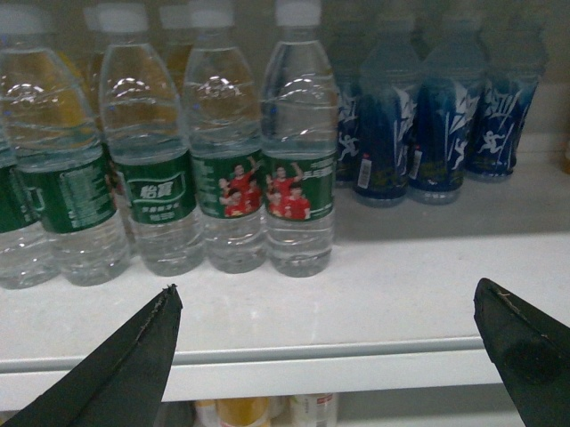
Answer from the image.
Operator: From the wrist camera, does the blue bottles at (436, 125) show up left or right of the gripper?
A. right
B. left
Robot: A
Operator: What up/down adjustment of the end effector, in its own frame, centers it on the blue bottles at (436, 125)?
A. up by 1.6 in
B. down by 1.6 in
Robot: B
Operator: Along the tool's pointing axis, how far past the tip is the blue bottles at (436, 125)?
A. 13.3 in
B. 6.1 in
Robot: A
